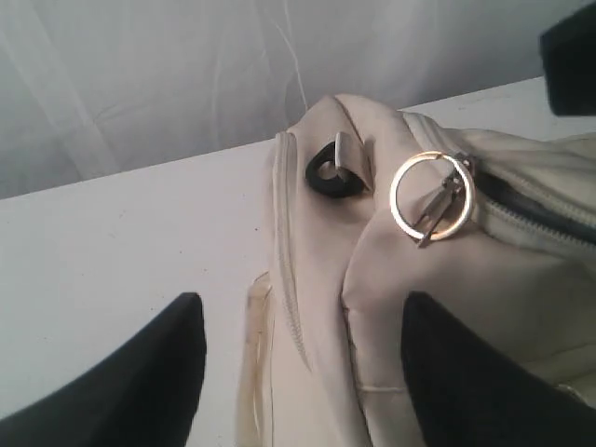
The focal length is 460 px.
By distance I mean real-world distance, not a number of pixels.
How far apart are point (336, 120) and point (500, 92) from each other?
0.507m

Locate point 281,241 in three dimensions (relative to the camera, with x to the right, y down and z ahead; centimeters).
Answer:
(-0.7, 1.8, 21.0)

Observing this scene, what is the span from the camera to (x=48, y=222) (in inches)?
23.69

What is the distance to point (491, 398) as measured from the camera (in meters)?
0.071

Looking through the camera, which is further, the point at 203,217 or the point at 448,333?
the point at 203,217

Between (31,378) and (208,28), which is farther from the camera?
(208,28)

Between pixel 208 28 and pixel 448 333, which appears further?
pixel 208 28

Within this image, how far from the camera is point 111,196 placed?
0.625 metres

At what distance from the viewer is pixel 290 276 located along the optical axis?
0.650 ft

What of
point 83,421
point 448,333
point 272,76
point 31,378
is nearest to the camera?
point 83,421

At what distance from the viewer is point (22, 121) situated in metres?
0.676

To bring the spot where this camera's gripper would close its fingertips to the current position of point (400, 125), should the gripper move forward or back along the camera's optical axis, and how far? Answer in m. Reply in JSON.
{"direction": "forward", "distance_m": 0.136}

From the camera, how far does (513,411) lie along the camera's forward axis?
2.65 inches

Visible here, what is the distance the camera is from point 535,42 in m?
0.740

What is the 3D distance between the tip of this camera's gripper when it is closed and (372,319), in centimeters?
5.9

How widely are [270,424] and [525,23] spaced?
0.700m

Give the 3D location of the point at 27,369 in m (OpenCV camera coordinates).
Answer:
(-0.239, 0.147, 0.411)

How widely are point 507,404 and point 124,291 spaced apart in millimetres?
447

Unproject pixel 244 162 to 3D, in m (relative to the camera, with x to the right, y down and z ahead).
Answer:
(-0.074, -0.057, 0.647)

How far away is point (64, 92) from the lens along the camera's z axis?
0.661 meters

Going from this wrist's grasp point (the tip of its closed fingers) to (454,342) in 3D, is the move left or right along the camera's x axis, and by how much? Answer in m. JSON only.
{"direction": "right", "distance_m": 0.029}

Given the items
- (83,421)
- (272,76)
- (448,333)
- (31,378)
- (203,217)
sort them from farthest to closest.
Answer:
(272,76) > (203,217) > (31,378) > (448,333) > (83,421)

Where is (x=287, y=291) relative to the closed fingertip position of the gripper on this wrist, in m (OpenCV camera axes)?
(-0.006, 0.006, 0.075)

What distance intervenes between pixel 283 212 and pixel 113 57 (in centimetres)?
53.1

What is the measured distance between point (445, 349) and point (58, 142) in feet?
2.419

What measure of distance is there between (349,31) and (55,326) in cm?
54.1

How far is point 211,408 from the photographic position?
0.342 metres
